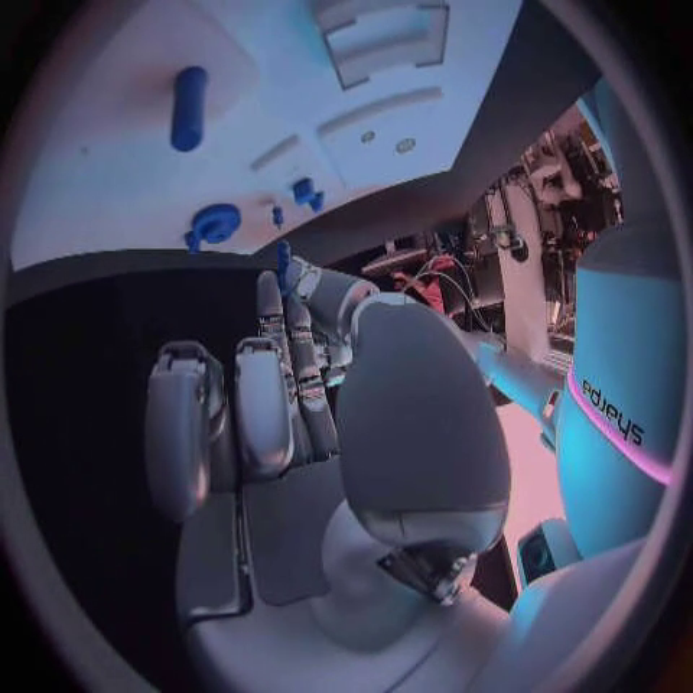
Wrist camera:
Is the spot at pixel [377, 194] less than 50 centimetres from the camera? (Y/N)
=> Y.
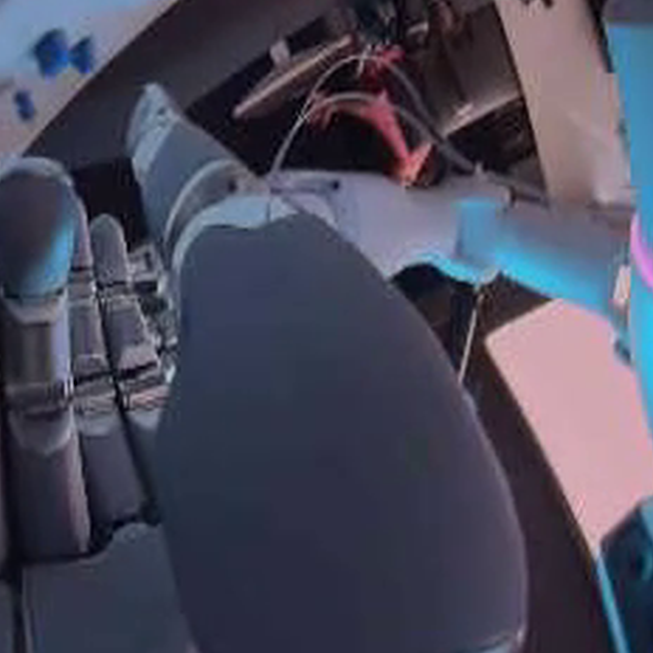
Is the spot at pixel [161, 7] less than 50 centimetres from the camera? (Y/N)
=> Y.
